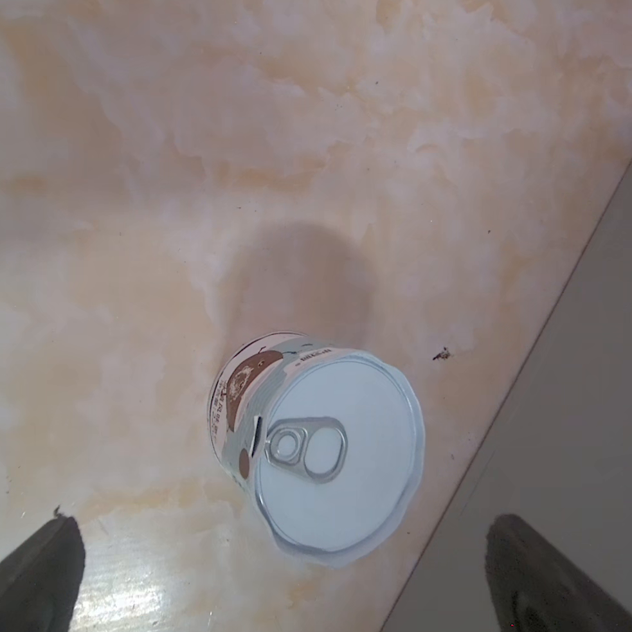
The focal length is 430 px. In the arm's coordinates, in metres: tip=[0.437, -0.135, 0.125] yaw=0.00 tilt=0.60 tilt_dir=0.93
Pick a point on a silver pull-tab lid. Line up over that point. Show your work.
Silver pull-tab lid: pixel (325, 459)
Spot straight below the gripper: (182, 421)
Offset right in the image ≈ 0.041 m
Offset up in the image ≈ -0.004 m
Image right, in the arm's axes = (cos(yaw), sin(yaw)) = (cos(0.00), sin(0.00)) = (1.000, 0.000)
Image up, in the arm's axes = (-sin(yaw), cos(yaw)) = (0.000, 1.000)
Move = offset right × image right + offset up × image up = 0.041 × (1.000, 0.000) + (-0.004) × (0.000, 1.000) = (0.041, -0.004) m
Target = tip + move = (0.437, -0.135) + (0.041, -0.004) = (0.478, -0.139) m
Distance to move = √(0.041² + (-0.004)²) = 0.041 m
Lined up before the move (within 0.02 m)? 0.041 ≥ 0.02, so no
